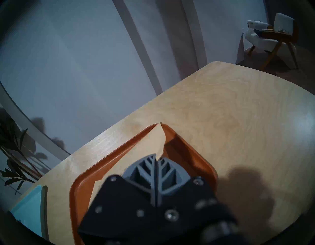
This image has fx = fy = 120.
Q: What is the distance between the camera and pixel (x=128, y=191)?
A: 0.07 m.
Q: in the picture how much farther away pixel (x=161, y=85) is than pixel (x=145, y=94)
A: 0.24 m.
Q: How far does pixel (x=148, y=25) lie from the point of view of this shot?
A: 1.14 m.
Q: camera to pixel (x=82, y=30) distance pls
A: 0.79 m.
Q: Give the depth of pixel (x=177, y=39) relative to the camera.
A: 1.35 m.
Q: How long would a straight line from pixel (x=161, y=85) to pixel (x=128, y=191) be?
A: 1.58 m.
Q: What distance separates pixel (x=244, y=28) from the camera?
A: 1.67 m.
Q: Estimate how far pixel (x=177, y=39) lies from pixel (x=244, y=28) in the physical scene.
A: 1.50 m.
